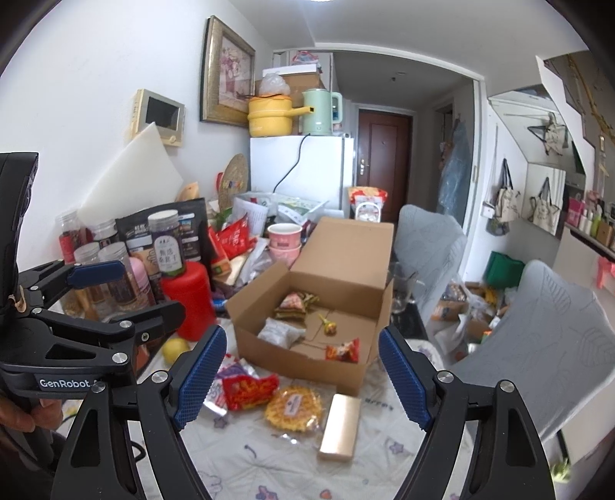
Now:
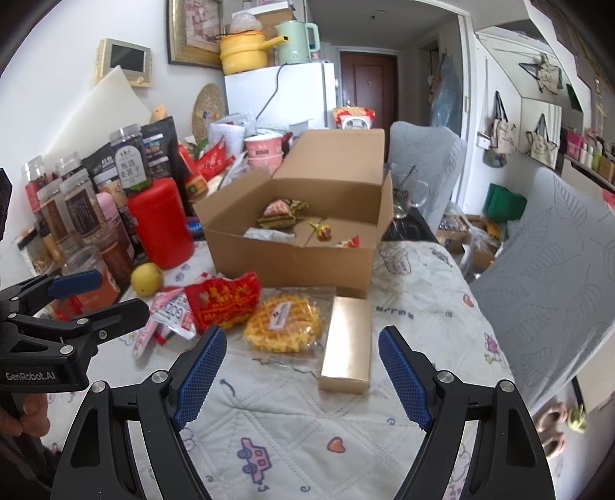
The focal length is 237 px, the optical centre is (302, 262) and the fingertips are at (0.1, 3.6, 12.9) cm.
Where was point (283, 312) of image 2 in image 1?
[295, 403]
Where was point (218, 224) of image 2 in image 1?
[243, 320]
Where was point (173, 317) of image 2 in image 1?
[209, 396]
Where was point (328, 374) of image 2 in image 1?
[324, 450]
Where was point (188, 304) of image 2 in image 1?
[222, 388]
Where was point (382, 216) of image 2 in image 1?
[382, 319]
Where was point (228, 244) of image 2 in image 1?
[253, 342]
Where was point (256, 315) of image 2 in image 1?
[274, 401]
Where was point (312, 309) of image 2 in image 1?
[316, 400]
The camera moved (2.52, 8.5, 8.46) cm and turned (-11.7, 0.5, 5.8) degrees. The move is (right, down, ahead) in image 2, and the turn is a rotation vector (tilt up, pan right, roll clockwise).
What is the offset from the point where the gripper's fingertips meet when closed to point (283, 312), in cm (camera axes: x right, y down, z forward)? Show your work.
In image 1: (295, 403)
Lens distortion: too large to triangulate
Estimated depth ≈ 25.6 cm
Right of the camera ≈ -2.2 cm
Down from the camera ≈ 5.5 cm
From the fingertips = (right, down, depth) - fingertips = (-2.2, 5.5, 25.6) - (0.1, 3.6, 12.9) = (-2.3, 1.9, 12.7) cm
Between the fingers? no
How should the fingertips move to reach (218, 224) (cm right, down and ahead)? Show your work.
In image 1: (243, 320)
Lens distortion: too large to triangulate
Estimated depth ≈ 34.3 cm
Right of the camera ≈ -12.9 cm
Down from the camera ≈ -5.8 cm
From the fingertips = (right, down, depth) - fingertips = (-12.9, -5.8, 34.3) - (0.1, 3.6, 12.9) = (-13.0, -9.4, 21.4) cm
Between the fingers? no
